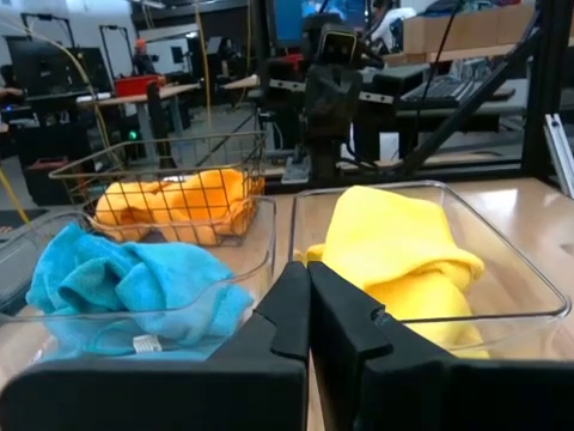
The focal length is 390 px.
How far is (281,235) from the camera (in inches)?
22.53

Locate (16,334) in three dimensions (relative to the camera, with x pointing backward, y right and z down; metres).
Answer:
(-0.295, -0.215, 0.094)

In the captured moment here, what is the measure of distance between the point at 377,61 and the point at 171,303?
0.45m

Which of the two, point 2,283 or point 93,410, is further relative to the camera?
point 2,283

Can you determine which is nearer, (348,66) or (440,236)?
(440,236)

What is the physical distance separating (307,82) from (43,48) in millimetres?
4382

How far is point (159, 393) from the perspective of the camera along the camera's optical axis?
3.4cm

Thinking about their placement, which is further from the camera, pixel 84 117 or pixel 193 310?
pixel 84 117

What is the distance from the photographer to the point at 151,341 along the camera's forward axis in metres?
0.32

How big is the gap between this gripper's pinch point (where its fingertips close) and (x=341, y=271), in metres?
0.20

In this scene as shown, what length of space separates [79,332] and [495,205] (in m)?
0.58

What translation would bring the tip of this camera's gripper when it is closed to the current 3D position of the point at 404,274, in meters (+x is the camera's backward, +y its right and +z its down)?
(-0.178, 0.080, 0.023)

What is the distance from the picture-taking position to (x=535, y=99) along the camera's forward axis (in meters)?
0.65

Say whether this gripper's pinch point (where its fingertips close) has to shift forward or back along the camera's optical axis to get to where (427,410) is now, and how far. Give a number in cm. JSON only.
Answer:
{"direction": "back", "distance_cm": 7.0}

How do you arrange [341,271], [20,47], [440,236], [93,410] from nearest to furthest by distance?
1. [93,410]
2. [341,271]
3. [440,236]
4. [20,47]

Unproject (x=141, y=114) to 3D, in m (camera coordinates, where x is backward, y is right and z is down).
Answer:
(-4.543, -1.730, -1.202)

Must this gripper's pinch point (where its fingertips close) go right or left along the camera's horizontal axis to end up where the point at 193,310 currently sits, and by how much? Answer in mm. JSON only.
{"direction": "left", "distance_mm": 84}

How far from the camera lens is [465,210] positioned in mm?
352

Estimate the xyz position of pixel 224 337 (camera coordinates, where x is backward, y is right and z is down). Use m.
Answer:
(-0.341, -0.056, 0.108)

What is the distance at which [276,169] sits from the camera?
2.775ft

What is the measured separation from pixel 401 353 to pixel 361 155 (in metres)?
1.14

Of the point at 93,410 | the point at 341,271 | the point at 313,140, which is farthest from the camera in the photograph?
the point at 313,140

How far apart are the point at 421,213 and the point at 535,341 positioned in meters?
0.17

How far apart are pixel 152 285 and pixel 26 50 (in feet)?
14.66

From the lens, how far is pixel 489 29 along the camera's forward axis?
2126 millimetres

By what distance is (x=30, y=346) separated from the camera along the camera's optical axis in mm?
309

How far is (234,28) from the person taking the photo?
17.283 feet
